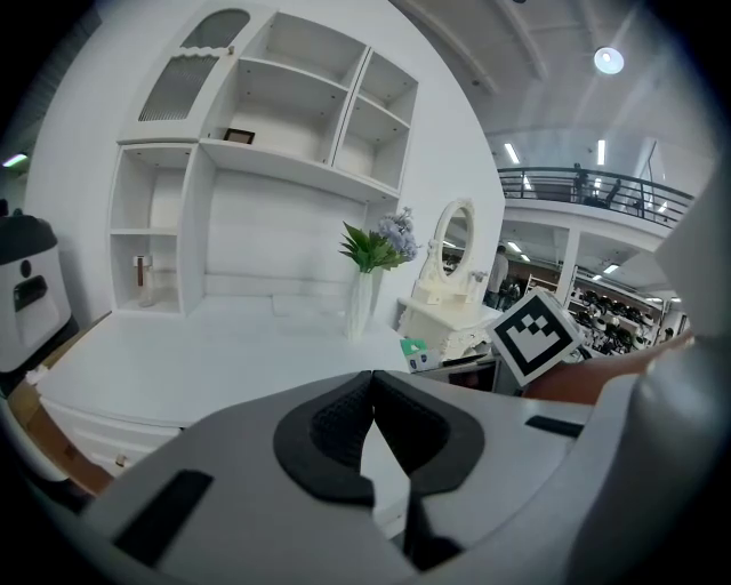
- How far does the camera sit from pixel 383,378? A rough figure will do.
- 9 cm
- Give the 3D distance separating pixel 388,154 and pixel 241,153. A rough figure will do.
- 60 cm
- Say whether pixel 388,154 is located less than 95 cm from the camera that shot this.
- Yes
